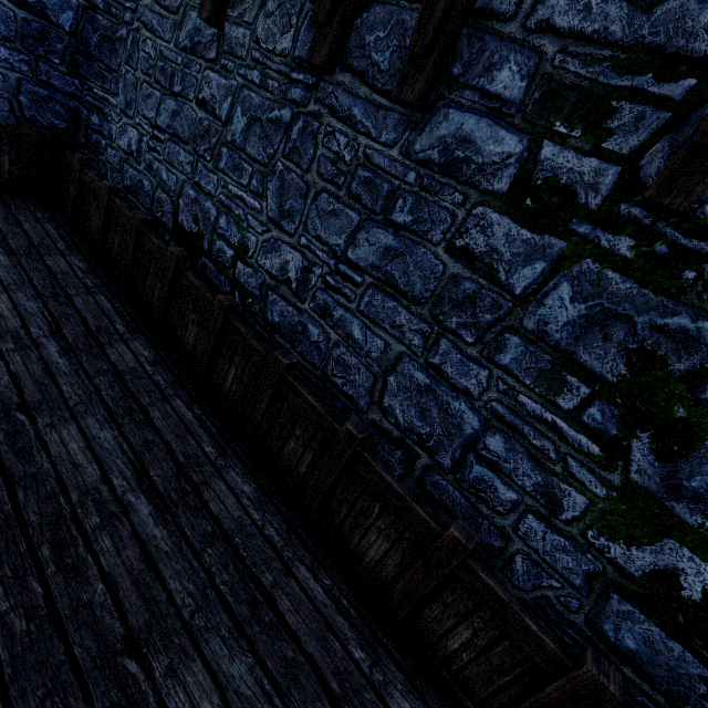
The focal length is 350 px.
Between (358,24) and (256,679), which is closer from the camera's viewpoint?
(256,679)

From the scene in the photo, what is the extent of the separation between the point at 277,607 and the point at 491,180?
323 centimetres

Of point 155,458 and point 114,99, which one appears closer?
point 155,458

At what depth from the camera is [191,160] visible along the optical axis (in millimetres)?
4133

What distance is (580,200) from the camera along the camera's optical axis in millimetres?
2033

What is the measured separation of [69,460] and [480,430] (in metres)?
3.03

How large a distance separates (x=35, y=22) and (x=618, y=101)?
7009 mm

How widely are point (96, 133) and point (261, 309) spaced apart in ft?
14.7

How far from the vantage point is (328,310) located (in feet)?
10.5

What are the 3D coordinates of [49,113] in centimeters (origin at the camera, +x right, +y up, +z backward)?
(-453, 358, -527)

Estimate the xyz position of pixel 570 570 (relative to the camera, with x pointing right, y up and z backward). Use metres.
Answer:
(1.38, -1.38, -2.26)

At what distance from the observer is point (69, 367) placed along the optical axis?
131 inches

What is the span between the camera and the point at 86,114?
5352mm

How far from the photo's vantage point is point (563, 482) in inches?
87.7

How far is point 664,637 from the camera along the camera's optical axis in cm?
201

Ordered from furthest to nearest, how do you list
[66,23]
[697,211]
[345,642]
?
1. [66,23]
2. [345,642]
3. [697,211]

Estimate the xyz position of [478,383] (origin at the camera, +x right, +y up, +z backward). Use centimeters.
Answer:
(87, -20, -247)

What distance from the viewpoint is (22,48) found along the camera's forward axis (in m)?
4.76

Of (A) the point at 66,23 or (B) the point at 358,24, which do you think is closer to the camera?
(B) the point at 358,24

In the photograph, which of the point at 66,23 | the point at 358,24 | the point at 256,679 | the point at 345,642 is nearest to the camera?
the point at 256,679

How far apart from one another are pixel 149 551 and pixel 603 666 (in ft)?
9.26

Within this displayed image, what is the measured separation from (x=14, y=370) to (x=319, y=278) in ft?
8.97

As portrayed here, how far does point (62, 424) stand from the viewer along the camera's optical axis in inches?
112
